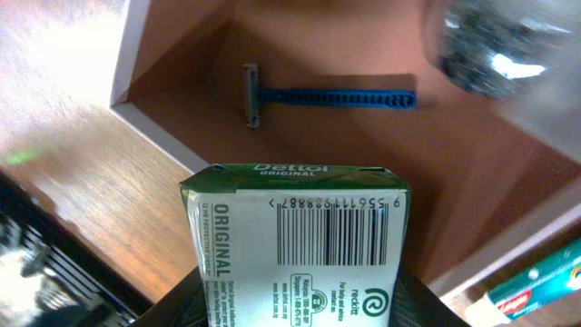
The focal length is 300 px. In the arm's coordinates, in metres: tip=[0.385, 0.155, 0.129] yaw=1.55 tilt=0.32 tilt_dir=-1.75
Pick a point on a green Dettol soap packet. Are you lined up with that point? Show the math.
Green Dettol soap packet: pixel (297, 225)
Where the gripper would land: (346, 145)
Error right in the image ≈ 0.008 m (as if seen from straight overhead; perspective puts the point's pixel left of the landing spot)
Error up in the image ≈ 0.029 m (as if seen from straight overhead; perspective puts the point's pixel below the landing spot)
Image right, in the arm's axes = (cos(yaw), sin(yaw)) = (cos(1.55), sin(1.55)) = (0.021, 1.000)
Image up, in the arm's axes = (-sin(yaw), cos(yaw)) = (-1.000, 0.021)
Move = error right · image right + error up · image up = 0.008 · (0.021, 1.000) + 0.029 · (-1.000, 0.021) = (-0.029, 0.009) m
Goal = tip + move = (0.385, 0.155) + (-0.029, 0.009) = (0.356, 0.164) m
Length of the move = √((-0.029)² + 0.009²) = 0.030 m
Lined up (within 0.02 m)? 0.030 ≥ 0.02, so no
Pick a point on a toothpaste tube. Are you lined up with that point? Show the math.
Toothpaste tube: pixel (549, 281)
Where the gripper would land: (346, 145)
Error right in the image ≈ 0.138 m
Error up in the image ≈ -0.073 m
Image right, in the arm's axes = (cos(yaw), sin(yaw)) = (cos(1.55), sin(1.55)) = (0.021, 1.000)
Image up, in the arm's axes = (-sin(yaw), cos(yaw)) = (-1.000, 0.021)
Move = error right · image right + error up · image up = 0.138 · (0.021, 1.000) + (-0.073) · (-1.000, 0.021) = (0.076, 0.136) m
Goal = tip + move = (0.385, 0.155) + (0.076, 0.136) = (0.461, 0.291) m
Length of the move = √(0.076² + 0.136²) = 0.156 m
Lined up (within 0.02 m)? 0.156 ≥ 0.02, so no
